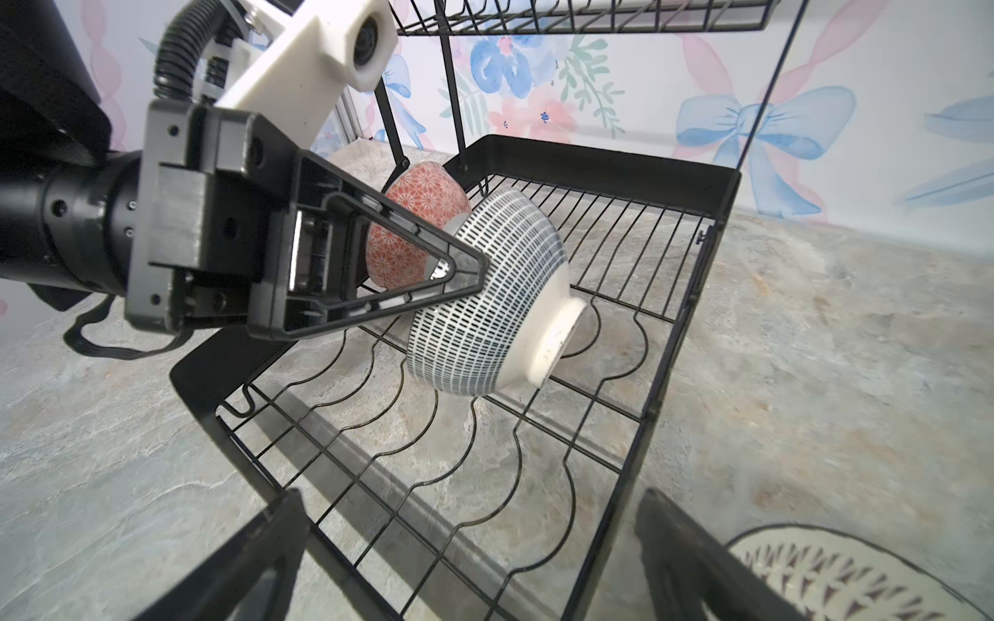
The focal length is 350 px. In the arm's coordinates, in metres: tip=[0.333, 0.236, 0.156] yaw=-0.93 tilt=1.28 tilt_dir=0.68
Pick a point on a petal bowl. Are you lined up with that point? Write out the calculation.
Petal bowl: at (433, 195)
Where the gripper would land if it went straight down: (510, 610)
Error right in the picture: about -0.040 m
Error up in the picture: about 0.231 m
Picture right, in the arm's axes = (cos(yaw), sin(yaw)) = (cos(-0.93), sin(-0.93)) = (0.598, -0.802)
Picture up, in the arm's axes = (-sin(yaw), cos(yaw)) = (0.802, 0.598)
Move = error right * picture right + error up * picture up = -0.040 * (0.598, -0.802) + 0.231 * (0.802, 0.598) = (0.161, 0.170) m
New position = tip + move = (0.333, 0.236) + (0.161, 0.170) = (0.494, 0.406) m
Length of the move = sqrt(0.161^2 + 0.170^2) = 0.234 m
Lined up (within 0.02 m)? 0.234 >= 0.02, so no
